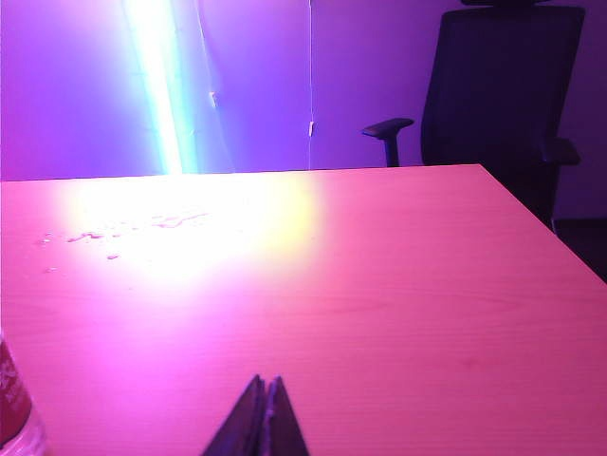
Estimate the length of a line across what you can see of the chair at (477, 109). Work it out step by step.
Real size ≈ 45.2 cm
Opposite edges: (424, 108), (560, 113)
Size in pixels = √((560 − 424)² + (113 − 108)²) = 136 px
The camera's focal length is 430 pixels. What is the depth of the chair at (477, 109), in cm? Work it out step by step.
Depth = focal length × real size ÷ size in pixels = 430 × 45.2 ÷ 136 = 142.9 cm
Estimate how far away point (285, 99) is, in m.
1.802
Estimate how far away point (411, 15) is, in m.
1.661
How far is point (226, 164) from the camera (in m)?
1.931
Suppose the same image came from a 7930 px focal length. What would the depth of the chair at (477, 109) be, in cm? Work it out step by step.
Depth = focal length × real size ÷ size in pixels = 7930 × 45.2 ÷ 136 = 2635.6 cm
